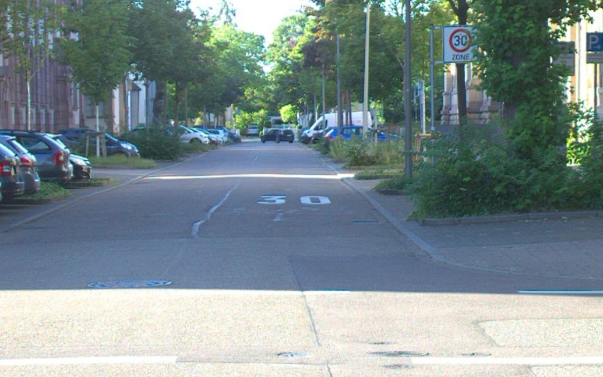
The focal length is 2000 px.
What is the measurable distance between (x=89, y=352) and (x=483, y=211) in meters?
17.0

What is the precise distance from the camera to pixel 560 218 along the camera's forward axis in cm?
2927

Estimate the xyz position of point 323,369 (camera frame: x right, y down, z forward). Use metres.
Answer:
(0.13, 1.12, 12.41)

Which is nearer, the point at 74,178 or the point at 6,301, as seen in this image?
the point at 6,301

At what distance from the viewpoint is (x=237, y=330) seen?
14459 millimetres

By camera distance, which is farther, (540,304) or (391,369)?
(540,304)

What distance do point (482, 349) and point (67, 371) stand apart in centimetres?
287

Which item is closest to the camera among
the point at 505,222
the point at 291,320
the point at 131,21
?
the point at 291,320

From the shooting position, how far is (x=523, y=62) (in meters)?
30.6

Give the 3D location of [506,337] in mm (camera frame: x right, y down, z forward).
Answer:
(1450, 1042, 14096)

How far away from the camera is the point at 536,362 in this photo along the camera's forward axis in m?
12.6

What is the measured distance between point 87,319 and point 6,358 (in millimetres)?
2412

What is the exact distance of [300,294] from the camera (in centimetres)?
1766

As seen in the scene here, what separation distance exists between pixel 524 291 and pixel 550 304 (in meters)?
1.27

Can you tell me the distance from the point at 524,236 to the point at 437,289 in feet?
27.0

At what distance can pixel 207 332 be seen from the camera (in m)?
14.3

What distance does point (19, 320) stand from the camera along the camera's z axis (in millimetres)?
15405

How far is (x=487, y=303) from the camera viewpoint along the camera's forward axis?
54.2 feet

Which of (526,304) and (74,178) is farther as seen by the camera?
(74,178)

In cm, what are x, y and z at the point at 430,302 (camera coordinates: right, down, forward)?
(109, 95, 1676)

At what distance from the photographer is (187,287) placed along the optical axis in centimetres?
1836

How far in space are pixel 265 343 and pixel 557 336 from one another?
2.11m

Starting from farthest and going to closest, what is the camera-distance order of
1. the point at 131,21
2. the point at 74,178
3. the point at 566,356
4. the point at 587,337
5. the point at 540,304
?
the point at 131,21
the point at 74,178
the point at 540,304
the point at 587,337
the point at 566,356
